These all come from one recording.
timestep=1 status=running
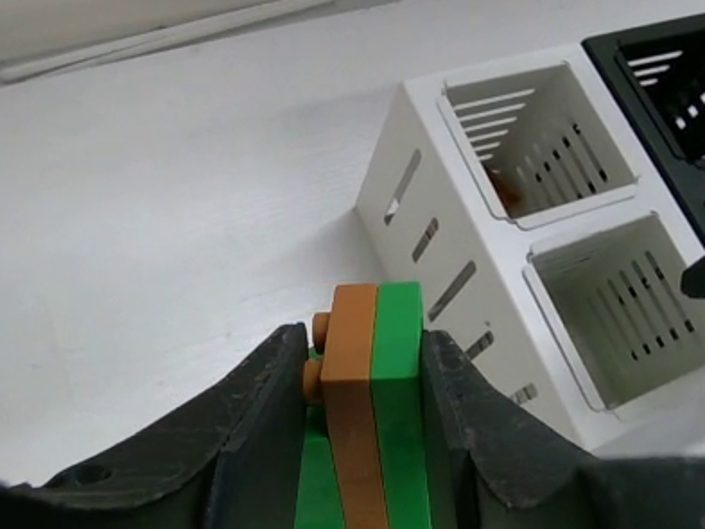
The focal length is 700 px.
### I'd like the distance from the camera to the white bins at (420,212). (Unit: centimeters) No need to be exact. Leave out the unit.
36

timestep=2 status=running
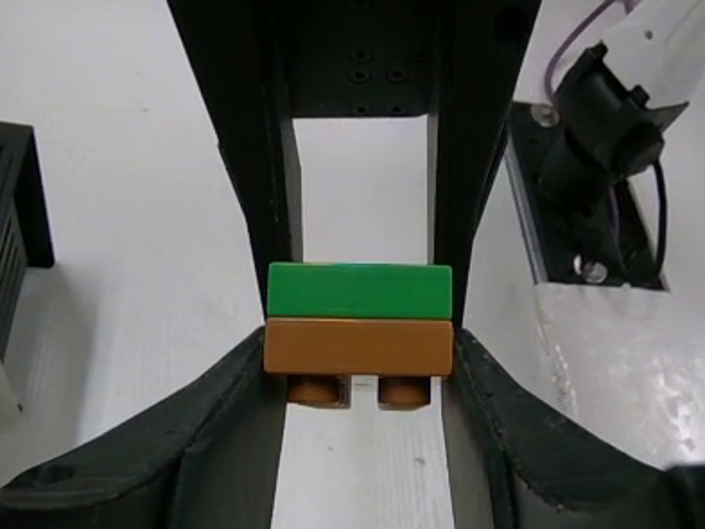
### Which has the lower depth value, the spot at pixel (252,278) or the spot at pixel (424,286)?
spot at pixel (424,286)

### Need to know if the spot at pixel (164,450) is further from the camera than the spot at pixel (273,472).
No.

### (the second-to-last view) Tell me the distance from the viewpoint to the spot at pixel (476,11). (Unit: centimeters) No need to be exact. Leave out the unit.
54

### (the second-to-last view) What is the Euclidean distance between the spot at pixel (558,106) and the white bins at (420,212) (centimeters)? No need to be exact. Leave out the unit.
10

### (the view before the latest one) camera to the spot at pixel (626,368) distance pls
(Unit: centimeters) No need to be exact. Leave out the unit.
38

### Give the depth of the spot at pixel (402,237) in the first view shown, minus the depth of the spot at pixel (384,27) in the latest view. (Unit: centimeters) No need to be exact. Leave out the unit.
22

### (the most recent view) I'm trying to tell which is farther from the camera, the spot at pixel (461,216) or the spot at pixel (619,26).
spot at pixel (619,26)

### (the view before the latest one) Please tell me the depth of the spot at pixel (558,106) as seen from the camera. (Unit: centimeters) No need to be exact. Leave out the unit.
37

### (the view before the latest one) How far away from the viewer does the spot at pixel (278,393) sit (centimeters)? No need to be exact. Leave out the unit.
11

